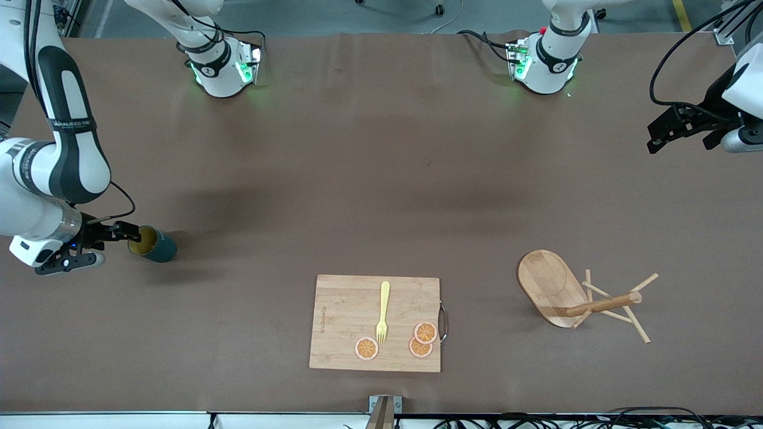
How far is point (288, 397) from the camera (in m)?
0.974
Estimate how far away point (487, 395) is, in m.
0.964
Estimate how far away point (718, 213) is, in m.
1.120
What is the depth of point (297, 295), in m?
1.062
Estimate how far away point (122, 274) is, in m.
1.085
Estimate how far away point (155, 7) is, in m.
0.978
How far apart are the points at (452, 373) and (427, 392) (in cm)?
7.9
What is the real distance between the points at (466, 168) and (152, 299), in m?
0.959
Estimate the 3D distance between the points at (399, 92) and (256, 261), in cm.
69.2
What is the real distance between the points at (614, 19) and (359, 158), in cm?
221.8
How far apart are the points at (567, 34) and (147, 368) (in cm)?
140.9
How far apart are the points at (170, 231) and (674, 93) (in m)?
1.623
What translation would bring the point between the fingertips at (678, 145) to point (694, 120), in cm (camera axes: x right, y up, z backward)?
-4.4, 2.1, 8.9
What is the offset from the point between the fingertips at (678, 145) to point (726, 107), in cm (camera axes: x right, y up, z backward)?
-3.7, 2.7, 13.3
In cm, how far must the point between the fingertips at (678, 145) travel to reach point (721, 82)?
15.1
